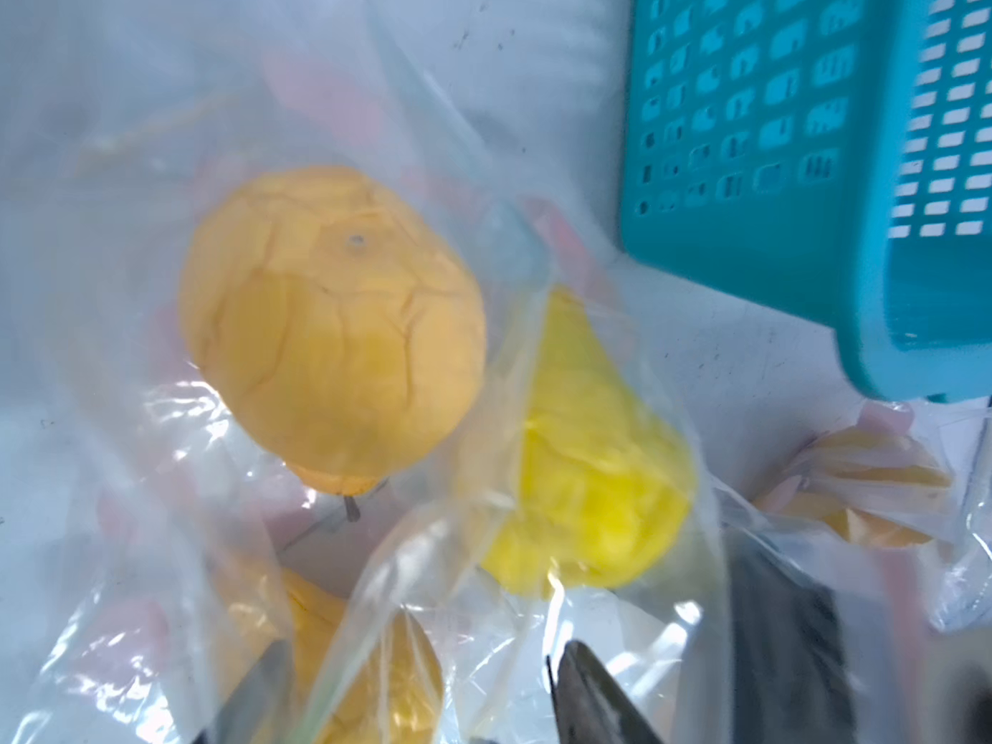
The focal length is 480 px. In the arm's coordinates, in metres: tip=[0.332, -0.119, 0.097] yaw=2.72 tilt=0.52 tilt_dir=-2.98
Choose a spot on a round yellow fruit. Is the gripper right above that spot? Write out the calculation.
Round yellow fruit: at (329, 298)
Spot straight below the gripper: (332, 502)
Error right in the picture ≈ -0.012 m
Error up in the picture ≈ 0.067 m
Picture right, in the arm's axes = (cos(yaw), sin(yaw)) = (cos(2.72), sin(2.72)) = (-0.912, 0.409)
Picture up, in the arm's axes = (-sin(yaw), cos(yaw)) = (-0.409, -0.912)
Move = error right · picture right + error up · picture up = -0.012 · (-0.912, 0.409) + 0.067 · (-0.409, -0.912) = (-0.016, -0.066) m
Target = tip + move = (0.332, -0.119) + (-0.016, -0.066) = (0.316, -0.185) m
Distance to move = √((-0.016)² + (-0.066)²) = 0.068 m
Lined up (within 0.02 m)? 0.068 ≥ 0.02, so no
